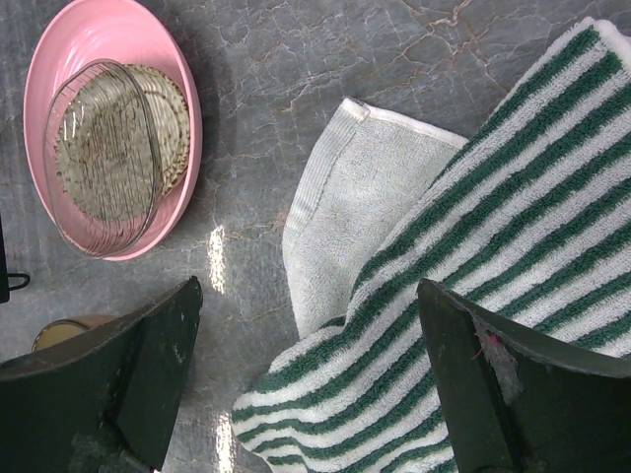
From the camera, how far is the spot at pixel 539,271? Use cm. 18.6cm.
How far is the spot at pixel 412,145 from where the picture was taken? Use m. 0.214m.
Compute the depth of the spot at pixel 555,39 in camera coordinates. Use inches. 7.3in.
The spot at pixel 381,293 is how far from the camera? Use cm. 20.1cm.
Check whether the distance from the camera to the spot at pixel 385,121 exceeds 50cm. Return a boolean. False
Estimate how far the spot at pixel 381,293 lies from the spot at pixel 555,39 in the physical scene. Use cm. 15.0cm.
